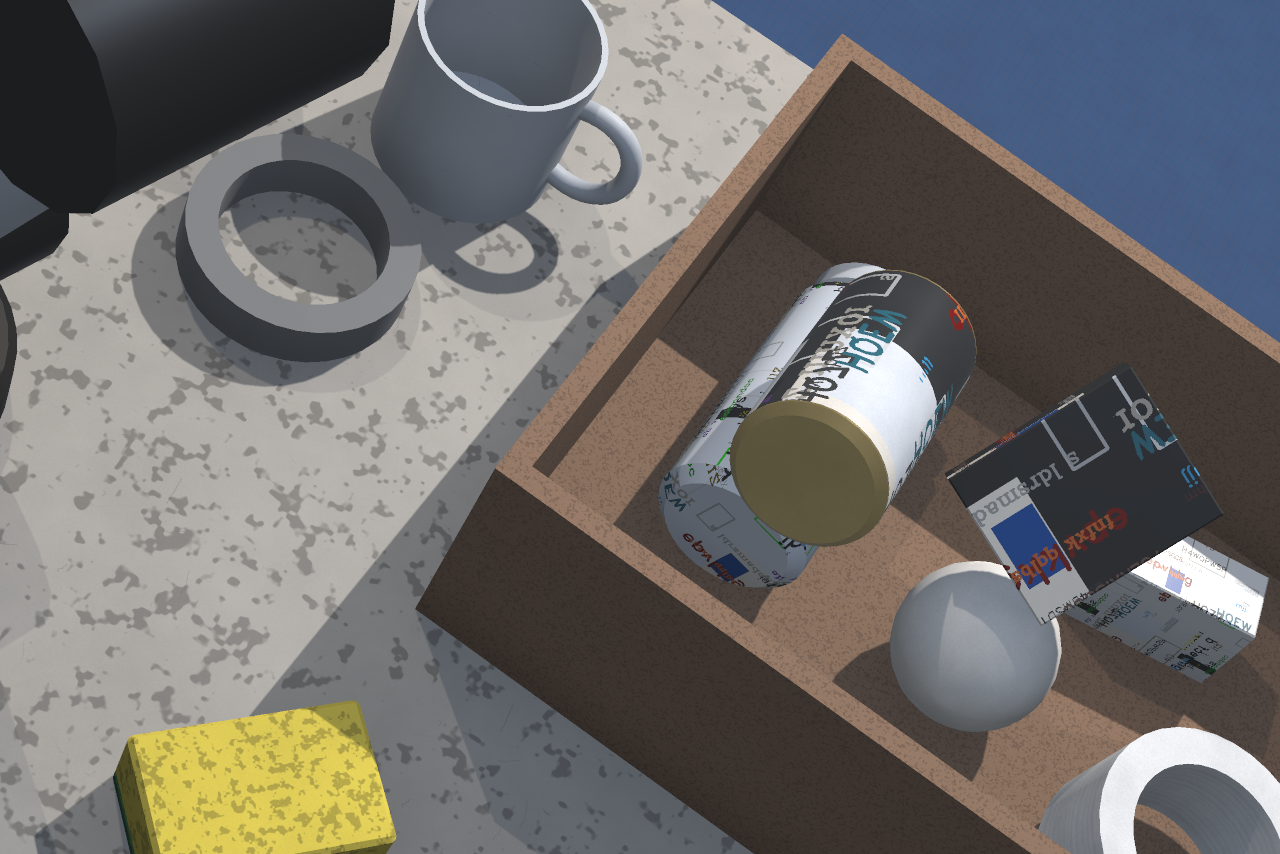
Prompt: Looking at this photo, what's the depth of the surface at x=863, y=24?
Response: about 2.297 meters

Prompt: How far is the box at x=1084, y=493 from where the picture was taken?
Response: about 1.041 meters

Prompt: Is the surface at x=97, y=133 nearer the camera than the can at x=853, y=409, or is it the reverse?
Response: the surface at x=97, y=133

